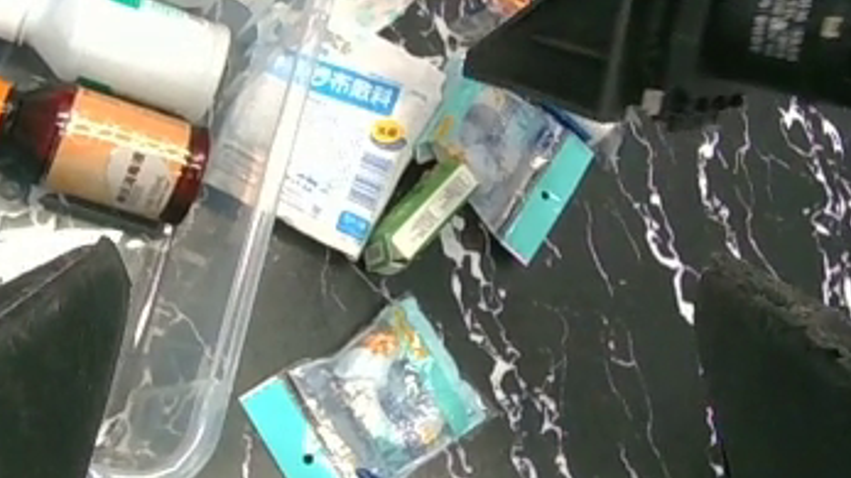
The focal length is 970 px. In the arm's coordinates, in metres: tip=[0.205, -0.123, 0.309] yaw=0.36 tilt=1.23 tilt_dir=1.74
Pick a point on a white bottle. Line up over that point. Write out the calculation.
White bottle: at (94, 30)
Spot straight below the gripper: (80, 374)
Error right in the image ≈ -0.017 m
Error up in the image ≈ 0.135 m
Image right, in the arm's axes = (cos(yaw), sin(yaw)) = (cos(0.36), sin(0.36)) = (0.936, 0.352)
Image up, in the arm's axes = (-sin(yaw), cos(yaw)) = (-0.352, 0.936)
Move = error right * image right + error up * image up = -0.017 * (0.936, 0.352) + 0.135 * (-0.352, 0.936) = (-0.063, 0.120) m
New position = tip + move = (0.205, -0.123) + (-0.063, 0.120) = (0.142, -0.003) m
Distance to move = sqrt((-0.063)^2 + 0.120^2) = 0.136 m
Lined up to begin with (within 0.02 m)? 0.136 >= 0.02, so no
